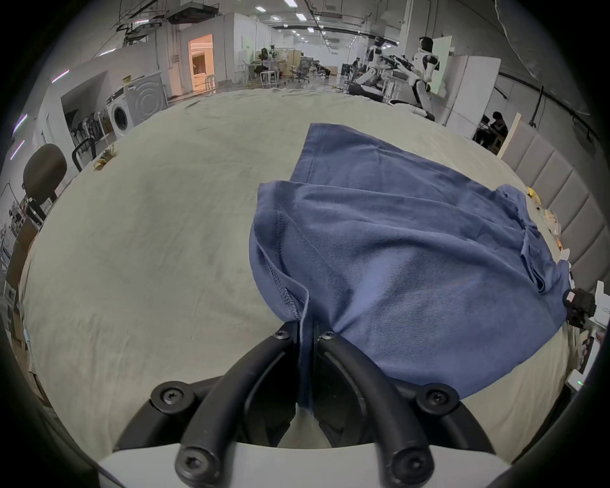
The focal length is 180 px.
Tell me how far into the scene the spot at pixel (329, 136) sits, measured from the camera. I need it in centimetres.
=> About 20.8 centimetres from the camera.
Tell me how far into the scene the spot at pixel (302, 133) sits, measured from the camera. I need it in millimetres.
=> Looks like 239 millimetres.
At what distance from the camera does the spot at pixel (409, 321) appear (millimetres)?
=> The spot at pixel (409, 321) sits about 97 millimetres away.
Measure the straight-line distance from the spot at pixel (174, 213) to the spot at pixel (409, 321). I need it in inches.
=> About 8.1 inches.
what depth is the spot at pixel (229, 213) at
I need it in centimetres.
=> The depth is 14.0 centimetres.
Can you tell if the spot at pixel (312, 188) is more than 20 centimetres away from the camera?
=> No.
